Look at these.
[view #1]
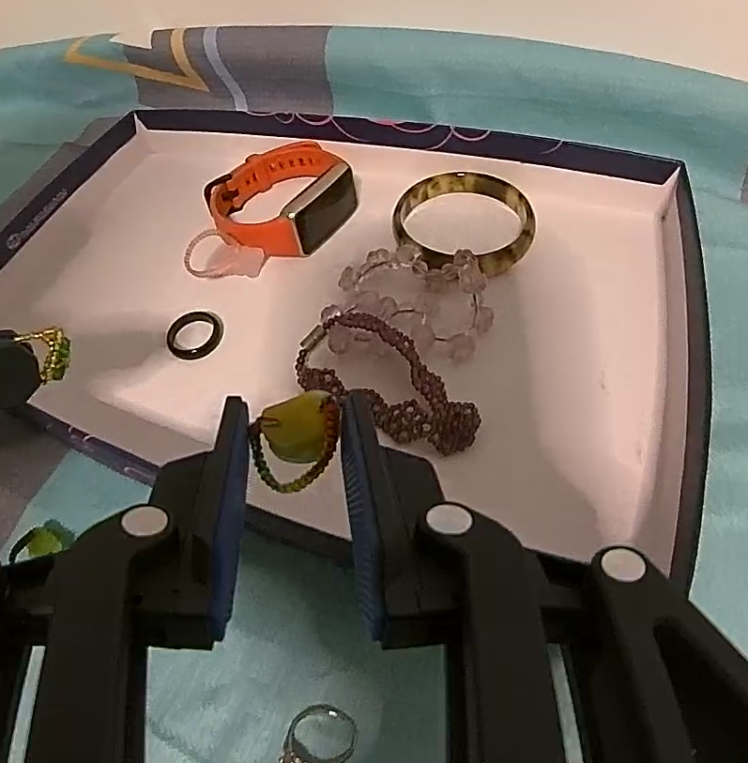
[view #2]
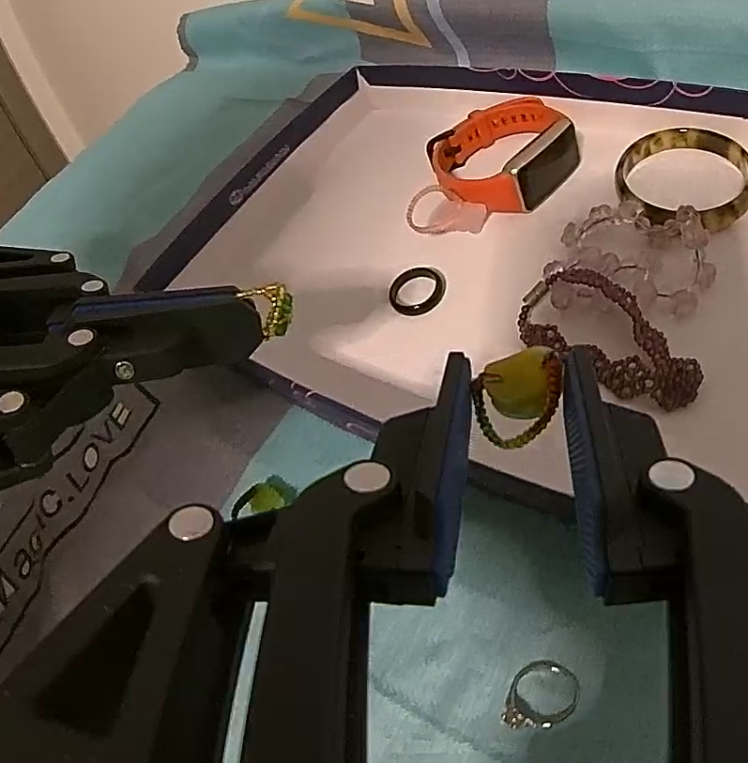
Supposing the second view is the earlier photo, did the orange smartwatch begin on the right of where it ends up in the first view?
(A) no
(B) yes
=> B
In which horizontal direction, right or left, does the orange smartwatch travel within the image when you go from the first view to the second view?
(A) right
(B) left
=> A
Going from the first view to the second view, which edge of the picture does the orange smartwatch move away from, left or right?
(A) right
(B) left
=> B
